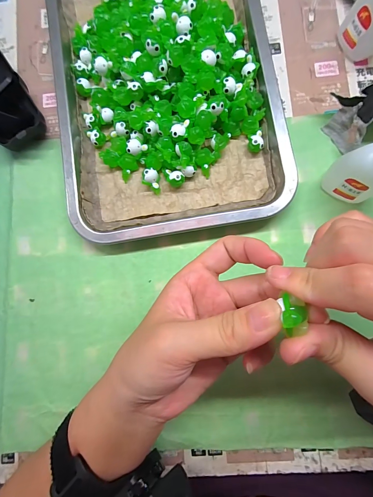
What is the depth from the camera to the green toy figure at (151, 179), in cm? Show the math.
Edges: (154, 169), (155, 193)
Physical size across the line of sight ~ 2.3 cm
Size in the image = sqrt((155 - 154)**2 + (193 - 169)**2) = 24 px
Focal length ~ 260 px
Distance = focal length * physical size / size in the image = 260 * 2.3 / 24 = 24.9 cm
